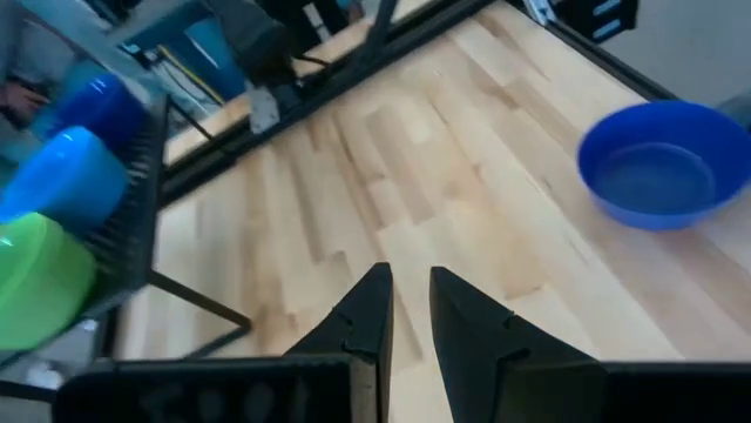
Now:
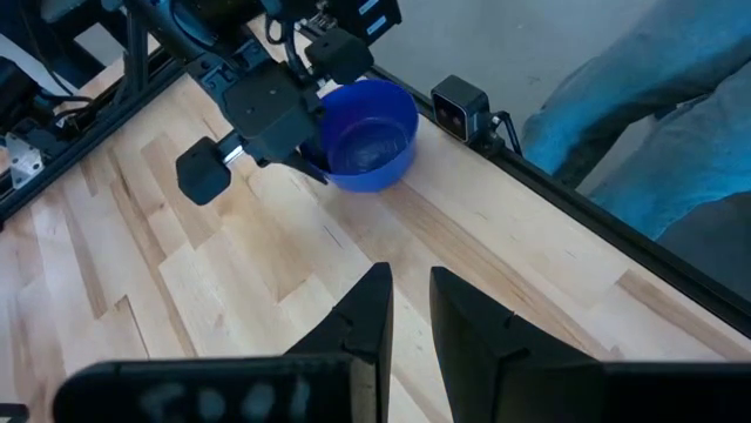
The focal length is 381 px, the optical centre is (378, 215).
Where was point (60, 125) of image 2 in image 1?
[299, 83]
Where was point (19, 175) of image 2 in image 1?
[257, 121]
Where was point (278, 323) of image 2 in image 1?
hidden
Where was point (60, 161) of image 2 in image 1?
[289, 116]
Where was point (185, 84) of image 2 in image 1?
[413, 64]
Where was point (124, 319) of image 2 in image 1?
[341, 269]
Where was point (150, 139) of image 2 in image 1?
[373, 110]
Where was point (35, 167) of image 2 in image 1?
[272, 117]
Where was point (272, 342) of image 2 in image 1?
hidden
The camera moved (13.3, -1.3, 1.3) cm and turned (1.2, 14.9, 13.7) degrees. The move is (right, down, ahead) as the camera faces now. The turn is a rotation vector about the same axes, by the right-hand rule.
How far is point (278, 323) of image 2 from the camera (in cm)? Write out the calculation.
Same point in image 1: hidden, so can't triangulate
Depth ≈ 33.9 cm
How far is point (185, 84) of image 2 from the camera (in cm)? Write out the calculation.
Same point in image 1: (413, 64)
Lens distortion: small
With the camera's turn undone = (413, 64) rotated by (-1.2, -14.9, -13.7) degrees = (278, 78)
Shift in x = 278 − 185 = 93 px
Pixels from centre = 278 − 378 = -100 px
Depth = (focal length × move right − pixels from centre × move ahead) / shift = (381 × 13.3 − (-100) × 1.3) / 93 = (5067.3 − (-130)) / 93 = 5197.3 / 93 = 55.9 cm
